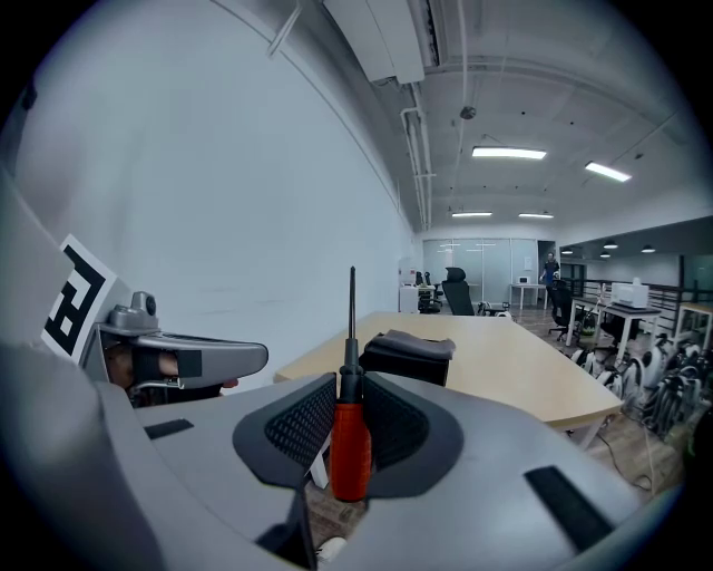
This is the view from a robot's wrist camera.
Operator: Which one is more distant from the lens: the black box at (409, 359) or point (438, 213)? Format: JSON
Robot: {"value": "point (438, 213)"}
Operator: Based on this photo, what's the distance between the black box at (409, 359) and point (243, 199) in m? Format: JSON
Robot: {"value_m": 0.669}
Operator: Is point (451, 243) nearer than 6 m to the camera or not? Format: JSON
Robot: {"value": true}
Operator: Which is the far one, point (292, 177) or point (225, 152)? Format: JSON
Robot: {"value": "point (292, 177)"}
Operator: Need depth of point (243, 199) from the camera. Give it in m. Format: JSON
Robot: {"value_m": 0.414}
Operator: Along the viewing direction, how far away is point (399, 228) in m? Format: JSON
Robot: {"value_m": 2.488}
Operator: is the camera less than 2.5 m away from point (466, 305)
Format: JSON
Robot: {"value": true}
